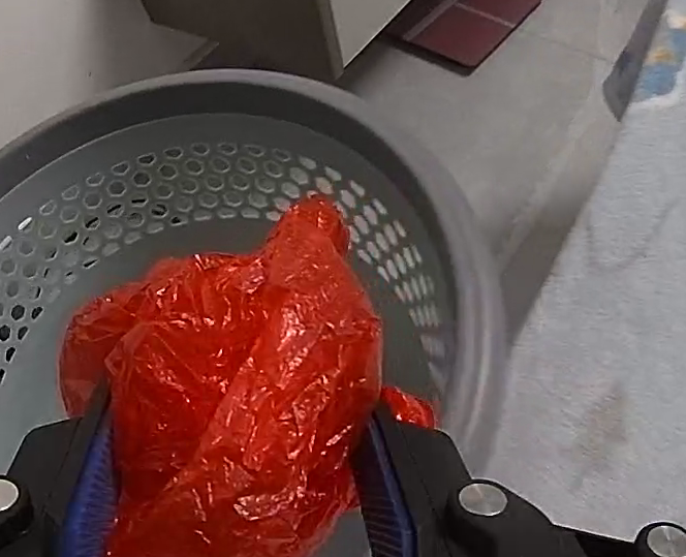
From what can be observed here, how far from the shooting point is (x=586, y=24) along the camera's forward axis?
3.053 ft

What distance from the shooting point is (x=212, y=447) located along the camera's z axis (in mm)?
92

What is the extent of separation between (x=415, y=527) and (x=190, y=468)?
35mm

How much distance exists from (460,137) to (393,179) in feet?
2.10

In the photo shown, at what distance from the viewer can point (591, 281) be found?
212 mm

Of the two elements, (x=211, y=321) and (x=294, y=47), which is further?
(x=294, y=47)

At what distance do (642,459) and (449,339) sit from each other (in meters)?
0.07

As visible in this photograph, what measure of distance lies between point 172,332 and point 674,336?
0.17 meters

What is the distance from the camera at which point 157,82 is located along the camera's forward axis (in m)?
0.28

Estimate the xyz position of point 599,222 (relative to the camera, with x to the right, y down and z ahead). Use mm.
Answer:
(97, -19, 225)

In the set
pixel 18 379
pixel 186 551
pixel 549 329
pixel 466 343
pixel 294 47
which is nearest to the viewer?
pixel 186 551

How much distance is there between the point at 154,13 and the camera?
755 millimetres

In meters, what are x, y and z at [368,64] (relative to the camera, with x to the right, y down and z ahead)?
(0.045, -0.325, 0.938)

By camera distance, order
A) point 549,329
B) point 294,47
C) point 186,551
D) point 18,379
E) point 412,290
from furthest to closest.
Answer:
point 294,47 → point 18,379 → point 412,290 → point 549,329 → point 186,551

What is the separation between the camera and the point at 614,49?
0.89 m

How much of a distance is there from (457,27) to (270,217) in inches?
29.45

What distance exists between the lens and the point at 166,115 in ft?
0.93

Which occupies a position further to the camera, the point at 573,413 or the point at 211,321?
the point at 573,413

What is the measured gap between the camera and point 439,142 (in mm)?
843

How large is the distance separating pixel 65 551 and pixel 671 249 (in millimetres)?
217

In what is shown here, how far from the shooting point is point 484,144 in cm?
82.9

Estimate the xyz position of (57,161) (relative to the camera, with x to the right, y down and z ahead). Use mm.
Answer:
(-139, -57, 284)
